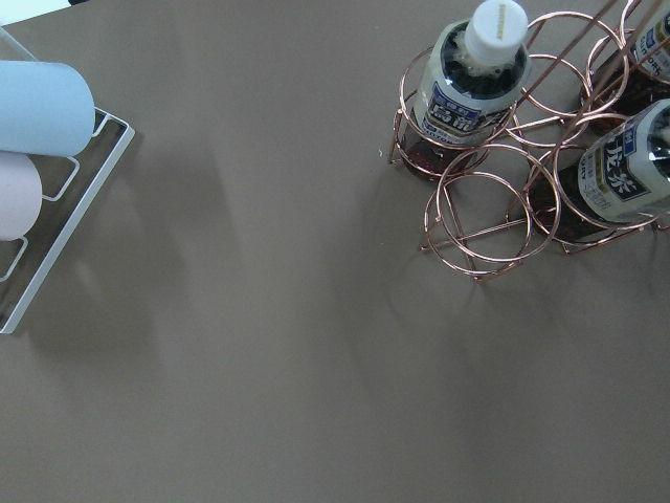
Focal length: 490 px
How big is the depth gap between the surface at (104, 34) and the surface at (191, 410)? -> approx. 7.8 centimeters
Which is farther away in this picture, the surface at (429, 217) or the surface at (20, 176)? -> the surface at (429, 217)
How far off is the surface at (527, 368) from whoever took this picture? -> approx. 42.7 centimeters
